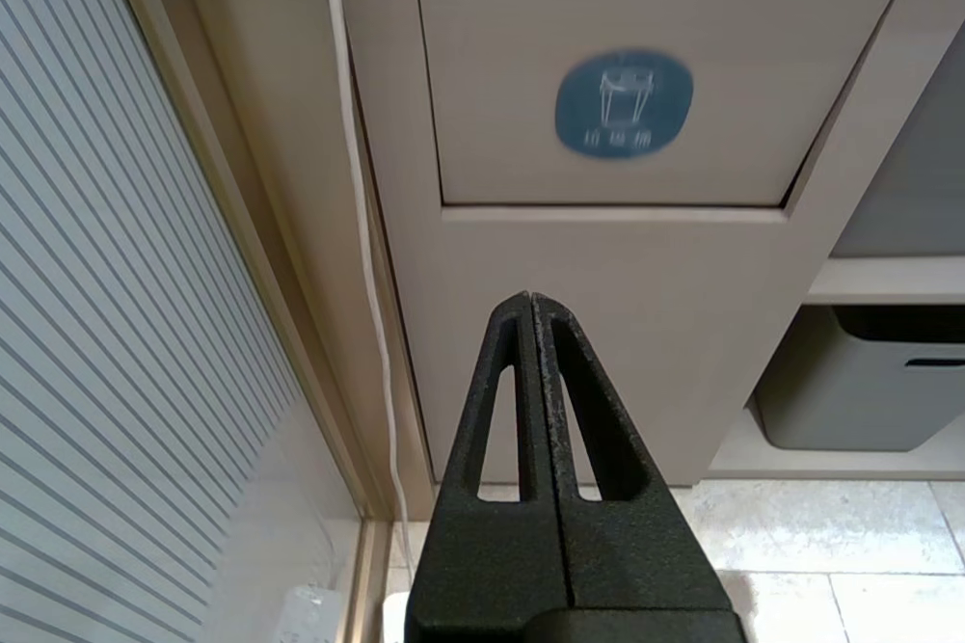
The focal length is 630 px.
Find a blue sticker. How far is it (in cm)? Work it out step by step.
Pixel: (624, 93)
Opposite edges: (556, 104), (690, 104)
Size in pixels = 690 - 556 = 134 px
Physical size ~ 10.0 cm
Depth = focal length * physical size / size in pixels = 630 * 10.0 / 134 = 47.0 cm
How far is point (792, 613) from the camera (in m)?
0.87
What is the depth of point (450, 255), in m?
0.59
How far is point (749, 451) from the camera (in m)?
0.99
